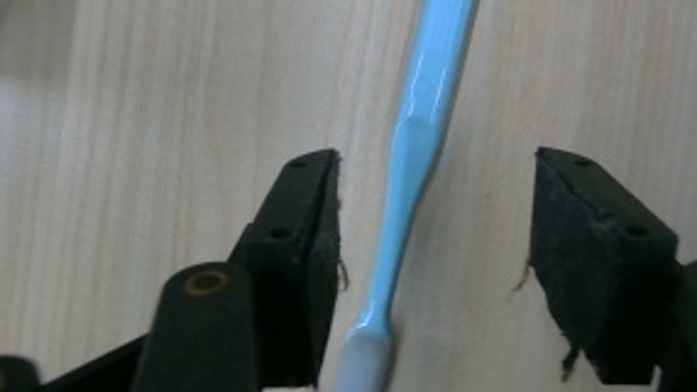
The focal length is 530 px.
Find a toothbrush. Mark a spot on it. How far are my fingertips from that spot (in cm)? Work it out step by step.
Where the fingertips would meet: pixel (444, 182), depth ~ 11.2 cm
Toothbrush: pixel (429, 104), depth ~ 13.9 cm
Ahead = object depth - fingertip depth = 13.9 - 11.2 = 2.7 cm
Right of the fingertips ~ -0.1 cm
Down from the fingertips ~ -1.9 cm
Distance = sqrt(ahead**2 + right**2 + down**2) = sqrt(2.7**2 + (-0.1)**2 + (-1.9)**2) = 3.3 cm
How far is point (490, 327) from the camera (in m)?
0.13
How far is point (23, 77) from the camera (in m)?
0.17
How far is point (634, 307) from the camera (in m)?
0.07
